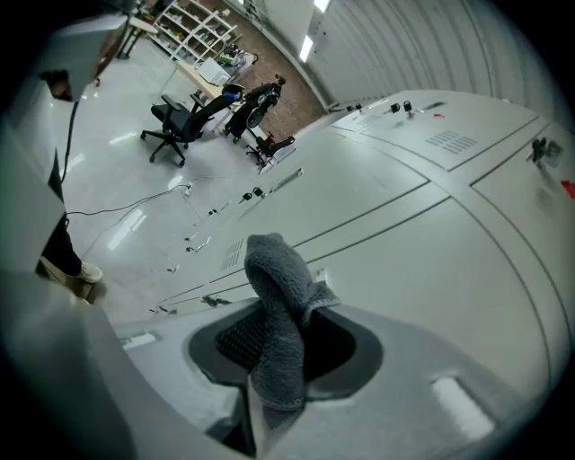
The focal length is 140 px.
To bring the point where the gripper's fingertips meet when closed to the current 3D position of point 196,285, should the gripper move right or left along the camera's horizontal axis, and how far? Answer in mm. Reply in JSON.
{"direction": "left", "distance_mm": 253}

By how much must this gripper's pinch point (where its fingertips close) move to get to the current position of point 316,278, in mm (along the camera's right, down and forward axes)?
(37, -3, 26)

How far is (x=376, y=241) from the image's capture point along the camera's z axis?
11.6cm

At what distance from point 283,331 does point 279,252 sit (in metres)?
0.055

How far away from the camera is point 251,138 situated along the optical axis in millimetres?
3424

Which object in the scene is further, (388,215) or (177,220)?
(177,220)

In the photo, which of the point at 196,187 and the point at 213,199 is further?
the point at 213,199

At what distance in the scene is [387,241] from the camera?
0.108 meters

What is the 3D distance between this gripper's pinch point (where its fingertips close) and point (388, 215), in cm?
13.3

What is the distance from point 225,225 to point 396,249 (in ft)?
1.621

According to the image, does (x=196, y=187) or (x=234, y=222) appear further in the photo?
(x=196, y=187)

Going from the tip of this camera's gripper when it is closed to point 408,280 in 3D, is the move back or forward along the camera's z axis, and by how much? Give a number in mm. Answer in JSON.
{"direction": "back", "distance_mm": 27}

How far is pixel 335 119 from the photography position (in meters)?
2.898

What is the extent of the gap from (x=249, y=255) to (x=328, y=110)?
5200mm

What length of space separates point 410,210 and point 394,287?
7.9 cm

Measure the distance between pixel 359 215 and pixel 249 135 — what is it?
4457mm

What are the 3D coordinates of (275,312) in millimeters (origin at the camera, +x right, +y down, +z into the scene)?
(-8, 57, 85)

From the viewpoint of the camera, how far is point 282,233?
0.219m

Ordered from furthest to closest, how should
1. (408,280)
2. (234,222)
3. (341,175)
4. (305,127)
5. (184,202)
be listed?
(305,127) > (184,202) > (234,222) > (341,175) > (408,280)

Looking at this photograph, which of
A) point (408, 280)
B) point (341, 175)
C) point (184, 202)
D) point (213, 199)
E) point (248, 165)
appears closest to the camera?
point (408, 280)

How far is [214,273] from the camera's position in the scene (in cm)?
29.3

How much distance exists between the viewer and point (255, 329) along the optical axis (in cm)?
7.8

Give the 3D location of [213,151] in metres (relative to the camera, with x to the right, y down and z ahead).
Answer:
(-1.304, -1.386, 2.005)

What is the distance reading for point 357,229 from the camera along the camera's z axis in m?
0.138

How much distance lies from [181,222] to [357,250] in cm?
152.6

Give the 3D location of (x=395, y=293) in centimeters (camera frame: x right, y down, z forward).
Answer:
(8.2, 4.8, 8.1)

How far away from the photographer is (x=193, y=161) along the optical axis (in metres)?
1.550
